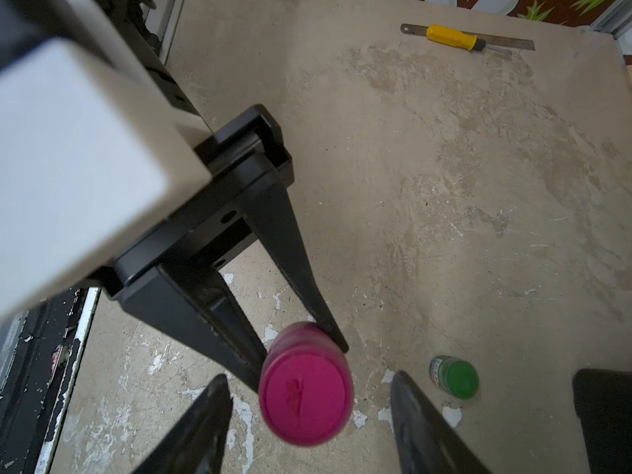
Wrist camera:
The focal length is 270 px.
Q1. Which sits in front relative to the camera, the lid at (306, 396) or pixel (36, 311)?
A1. The lid at (306, 396) is nearer.

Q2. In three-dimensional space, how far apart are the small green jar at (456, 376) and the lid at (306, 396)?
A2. They're about 9.1 inches apart.

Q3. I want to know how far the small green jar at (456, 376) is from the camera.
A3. Around 10.2 inches.

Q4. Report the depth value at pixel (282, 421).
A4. About 3.5 inches from the camera.

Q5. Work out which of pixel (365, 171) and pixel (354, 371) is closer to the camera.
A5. The nearer one is pixel (354, 371).

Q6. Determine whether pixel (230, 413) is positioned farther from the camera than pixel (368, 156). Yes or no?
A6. no

